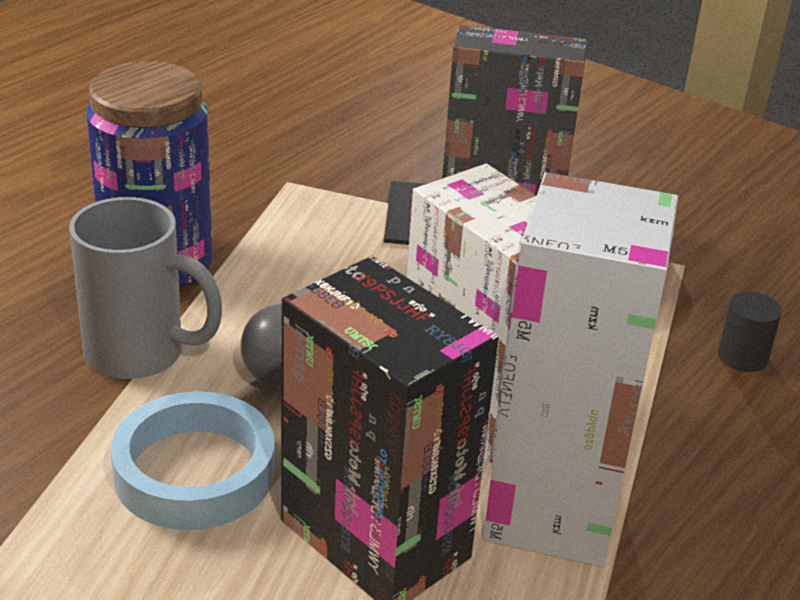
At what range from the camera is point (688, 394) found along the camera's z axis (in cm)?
88.6

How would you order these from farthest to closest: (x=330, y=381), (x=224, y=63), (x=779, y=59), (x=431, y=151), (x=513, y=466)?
(x=779, y=59), (x=224, y=63), (x=431, y=151), (x=513, y=466), (x=330, y=381)

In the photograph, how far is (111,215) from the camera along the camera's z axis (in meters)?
0.862

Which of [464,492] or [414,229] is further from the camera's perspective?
[414,229]

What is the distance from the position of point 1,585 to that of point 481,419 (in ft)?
0.925

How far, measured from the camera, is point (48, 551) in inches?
28.96

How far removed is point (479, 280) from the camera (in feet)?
2.498

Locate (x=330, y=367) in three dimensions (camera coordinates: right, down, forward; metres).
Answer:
(-0.036, 0.035, 0.661)

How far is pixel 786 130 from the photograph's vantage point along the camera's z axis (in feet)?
4.000

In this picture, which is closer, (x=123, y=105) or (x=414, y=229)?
(x=414, y=229)

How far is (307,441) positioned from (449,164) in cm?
29.2

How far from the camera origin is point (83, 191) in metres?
1.060

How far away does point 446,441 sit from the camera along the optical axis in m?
0.667

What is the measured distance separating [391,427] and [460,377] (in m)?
0.043

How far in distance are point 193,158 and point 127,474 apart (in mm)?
248

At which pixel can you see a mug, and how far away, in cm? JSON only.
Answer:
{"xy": [134, 288], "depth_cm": 82.4}

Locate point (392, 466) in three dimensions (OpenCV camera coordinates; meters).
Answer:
(-0.004, 0.084, 0.654)

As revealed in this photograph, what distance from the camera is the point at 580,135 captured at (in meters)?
1.188
